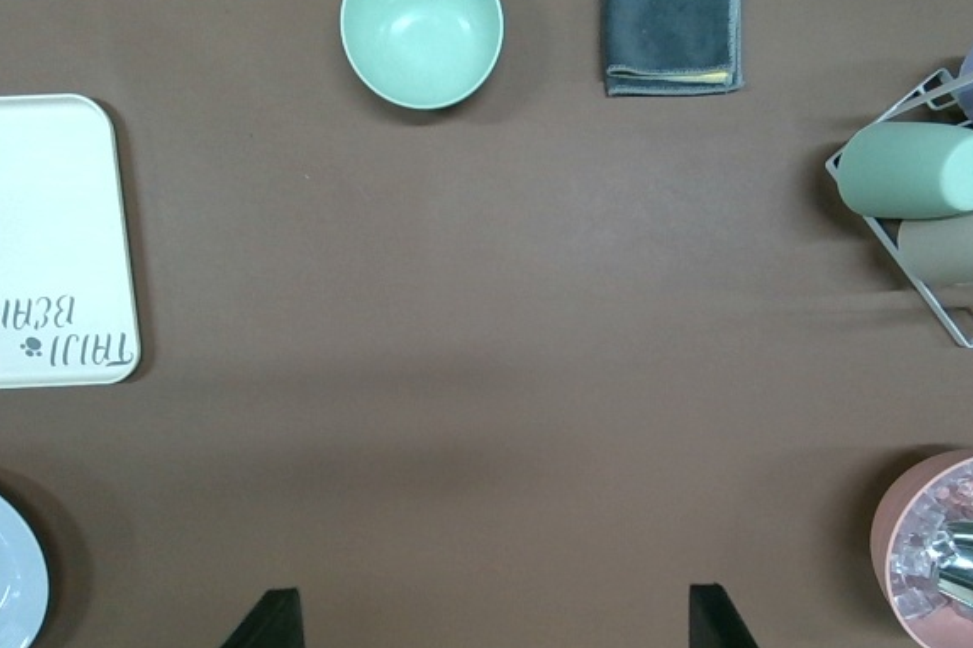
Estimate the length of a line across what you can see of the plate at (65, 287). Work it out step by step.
True size ≈ 26.7 cm
Edge pixels: (67, 95), (67, 384)
Apparent size = 384 - 95 = 289 px
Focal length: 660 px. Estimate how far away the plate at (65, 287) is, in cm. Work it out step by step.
Distance = focal length × true size / apparent size = 660 × 26.7 / 289 = 61.0 cm
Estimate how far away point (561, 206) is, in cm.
61.0
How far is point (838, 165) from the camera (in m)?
0.597
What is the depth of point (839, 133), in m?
0.600
